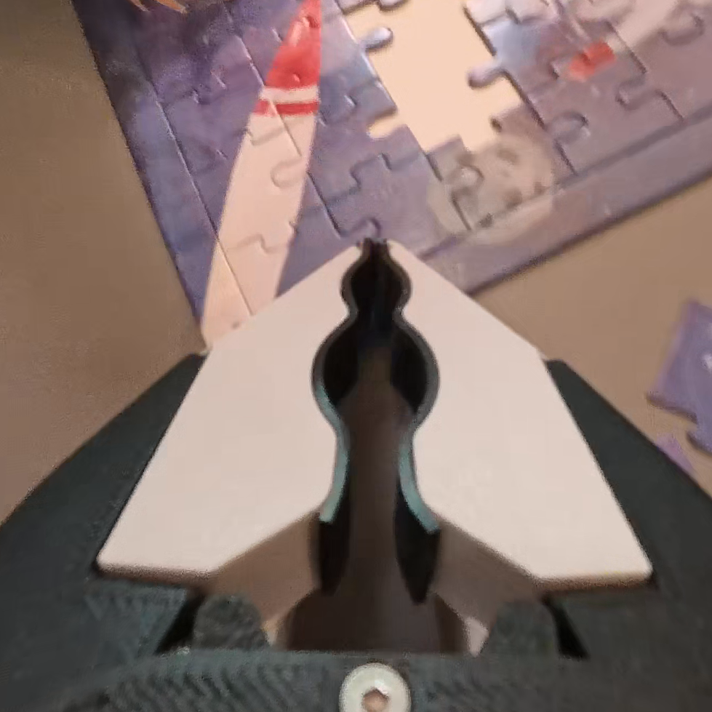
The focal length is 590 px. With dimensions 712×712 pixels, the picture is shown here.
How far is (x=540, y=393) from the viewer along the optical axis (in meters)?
0.09

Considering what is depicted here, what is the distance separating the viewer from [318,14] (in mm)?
172

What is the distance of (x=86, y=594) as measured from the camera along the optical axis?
6.6cm

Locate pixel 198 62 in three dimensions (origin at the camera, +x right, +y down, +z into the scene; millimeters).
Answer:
(-49, -93, 177)

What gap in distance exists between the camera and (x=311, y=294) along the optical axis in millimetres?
111

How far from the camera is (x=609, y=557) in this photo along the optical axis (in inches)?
2.65

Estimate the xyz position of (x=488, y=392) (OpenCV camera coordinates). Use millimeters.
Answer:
(20, 5, 88)

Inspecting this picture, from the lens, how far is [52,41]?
0.19m

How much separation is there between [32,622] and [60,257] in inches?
5.40

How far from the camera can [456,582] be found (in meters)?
0.07

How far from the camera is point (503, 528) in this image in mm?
70

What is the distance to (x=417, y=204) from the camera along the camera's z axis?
0.513ft

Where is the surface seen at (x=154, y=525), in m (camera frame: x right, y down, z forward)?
(-0.023, 0.019, 0.072)
